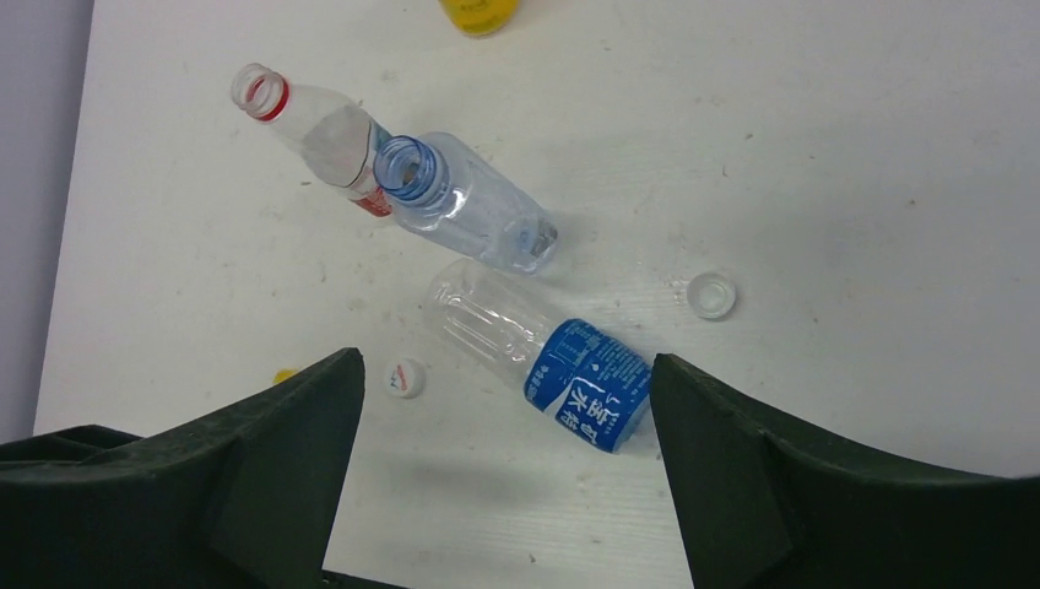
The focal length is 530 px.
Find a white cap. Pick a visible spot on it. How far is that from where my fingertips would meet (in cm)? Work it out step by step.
Where the fingertips would meet: at (505, 359), depth ≈ 14.9 cm
White cap: at (402, 374), depth ≈ 44.2 cm
Ahead = object depth − fingertip depth = 44.2 − 14.9 = 29.3 cm
Right of the fingertips ≈ -9.1 cm
Down from the fingertips ≈ 4.9 cm
Total distance = √(ahead² + right² + down²) = √(29.3² + (-9.1)² + 4.9²) = 31.1 cm
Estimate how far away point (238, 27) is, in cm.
58.8
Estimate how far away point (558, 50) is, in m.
0.43
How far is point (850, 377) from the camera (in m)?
0.32
